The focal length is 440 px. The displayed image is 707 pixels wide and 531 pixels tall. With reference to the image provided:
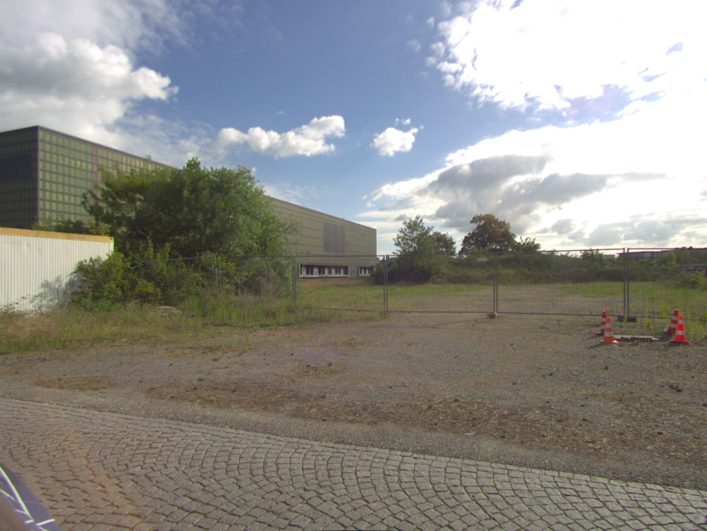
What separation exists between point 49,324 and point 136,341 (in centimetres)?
282

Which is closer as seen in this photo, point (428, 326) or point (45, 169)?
point (428, 326)

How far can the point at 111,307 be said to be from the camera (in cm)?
1374

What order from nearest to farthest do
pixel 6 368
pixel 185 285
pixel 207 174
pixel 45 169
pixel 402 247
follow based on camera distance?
pixel 6 368 → pixel 185 285 → pixel 207 174 → pixel 45 169 → pixel 402 247

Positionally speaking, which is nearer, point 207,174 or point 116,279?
point 116,279

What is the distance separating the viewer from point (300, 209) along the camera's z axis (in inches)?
2328

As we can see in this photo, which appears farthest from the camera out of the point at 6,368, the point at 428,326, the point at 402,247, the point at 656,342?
the point at 402,247

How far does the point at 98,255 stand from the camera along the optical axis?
595 inches

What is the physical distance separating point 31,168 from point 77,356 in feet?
84.2

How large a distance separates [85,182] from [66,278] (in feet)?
63.3

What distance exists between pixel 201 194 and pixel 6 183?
57.0ft

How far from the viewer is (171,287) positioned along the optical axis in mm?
16372

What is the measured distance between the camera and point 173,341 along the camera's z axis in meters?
9.53

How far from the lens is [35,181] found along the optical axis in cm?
2723

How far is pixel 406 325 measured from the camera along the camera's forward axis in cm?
1198

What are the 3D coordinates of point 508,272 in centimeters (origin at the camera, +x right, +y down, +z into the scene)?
(2055, 90, 5790)

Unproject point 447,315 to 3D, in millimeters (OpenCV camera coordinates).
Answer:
(3102, 1583, 14424)

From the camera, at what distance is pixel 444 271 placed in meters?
55.2

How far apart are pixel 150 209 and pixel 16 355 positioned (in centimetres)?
1492

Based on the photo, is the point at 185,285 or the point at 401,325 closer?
the point at 401,325

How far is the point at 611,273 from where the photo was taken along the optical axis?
6375 centimetres

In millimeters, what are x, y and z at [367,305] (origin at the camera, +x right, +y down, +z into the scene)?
(558, 1557, 17410)

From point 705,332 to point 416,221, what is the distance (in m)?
43.3
